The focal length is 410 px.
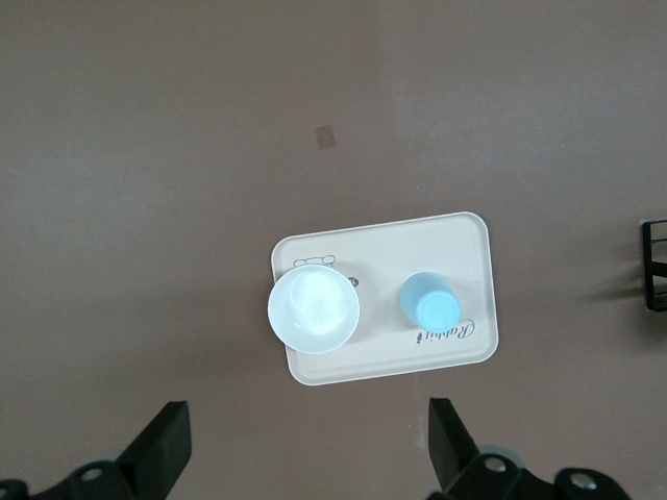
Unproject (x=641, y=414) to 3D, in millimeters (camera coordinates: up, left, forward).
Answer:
(-240, -458, 602)

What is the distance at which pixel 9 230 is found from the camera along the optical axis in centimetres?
57.2

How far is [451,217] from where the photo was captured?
56.9cm

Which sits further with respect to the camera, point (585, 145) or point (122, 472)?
point (585, 145)

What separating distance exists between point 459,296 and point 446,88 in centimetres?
29.1

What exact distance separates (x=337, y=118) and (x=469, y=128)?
184mm

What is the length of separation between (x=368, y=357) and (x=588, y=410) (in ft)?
1.12

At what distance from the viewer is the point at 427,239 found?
573mm

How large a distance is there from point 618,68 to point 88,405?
35.46 inches

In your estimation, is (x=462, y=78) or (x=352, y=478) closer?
(x=462, y=78)

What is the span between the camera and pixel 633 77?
21.62 inches

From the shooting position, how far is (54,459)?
0.61m

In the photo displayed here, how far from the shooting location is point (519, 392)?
0.60 metres

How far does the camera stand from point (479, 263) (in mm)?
576

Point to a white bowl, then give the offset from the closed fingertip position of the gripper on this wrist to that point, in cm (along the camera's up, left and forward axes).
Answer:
[314,308], offset (-1.4, 2.1, 40.3)

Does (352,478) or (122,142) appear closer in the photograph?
(122,142)

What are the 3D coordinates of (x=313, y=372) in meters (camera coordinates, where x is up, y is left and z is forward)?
(-0.173, 0.035, 0.593)

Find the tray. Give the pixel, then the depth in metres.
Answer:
(469, 240), 0.572 metres

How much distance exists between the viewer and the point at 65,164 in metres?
0.56
